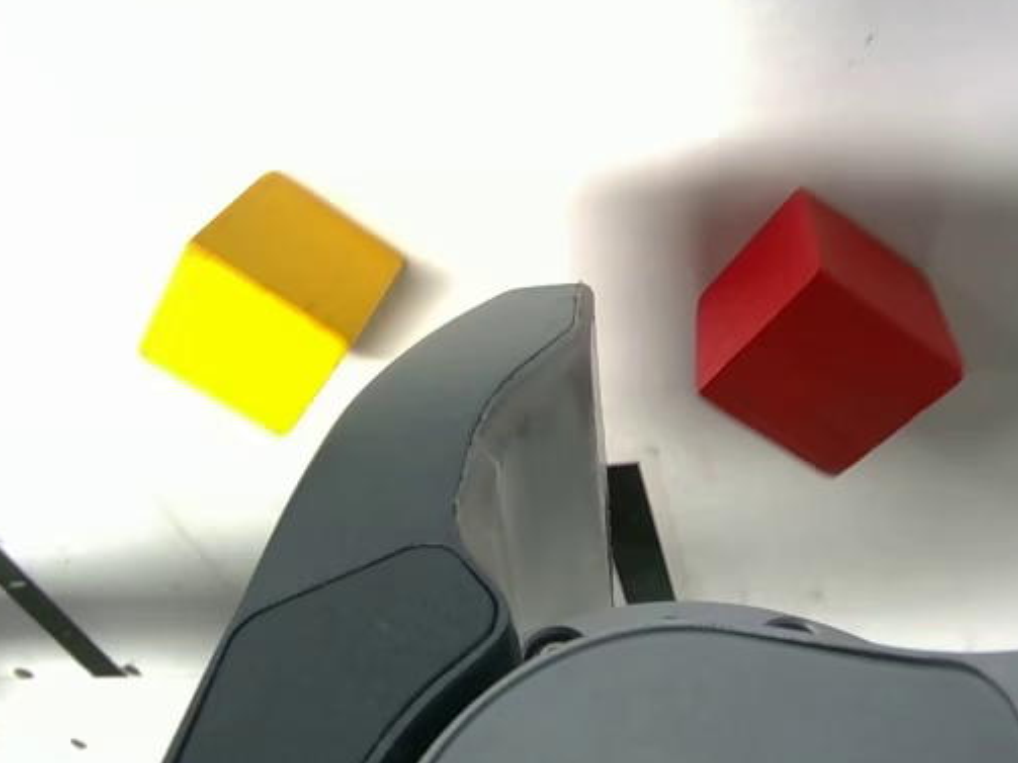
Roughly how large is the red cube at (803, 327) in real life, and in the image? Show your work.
Physical size ≈ 5.5 cm
Edge pixels: (730, 261), (907, 421)
Apparent size = √((907 − 730)² + (421 − 261)²) = 239 px
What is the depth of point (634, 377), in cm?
22.2
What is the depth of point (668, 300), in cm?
20.5
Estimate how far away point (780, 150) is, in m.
0.18
